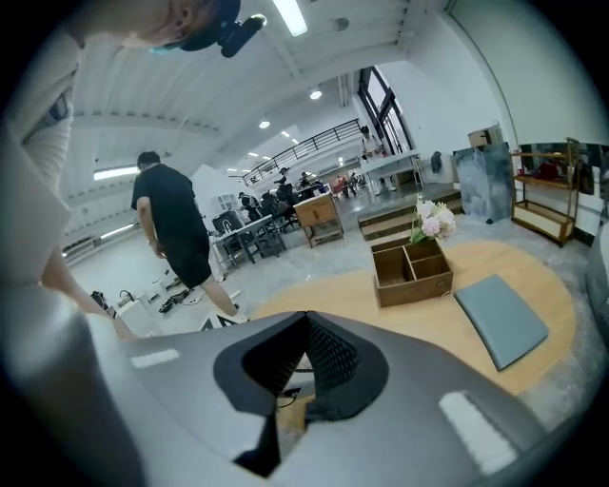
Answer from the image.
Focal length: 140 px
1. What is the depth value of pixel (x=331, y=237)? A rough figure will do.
about 8 feet
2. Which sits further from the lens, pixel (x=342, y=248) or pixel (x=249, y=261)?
pixel (x=249, y=261)
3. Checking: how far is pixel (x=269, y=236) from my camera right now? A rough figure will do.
about 9 feet
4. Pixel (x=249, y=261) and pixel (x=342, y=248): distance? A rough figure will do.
about 7 feet
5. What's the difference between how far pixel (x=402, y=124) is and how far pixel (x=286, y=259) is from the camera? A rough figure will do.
about 1 foot
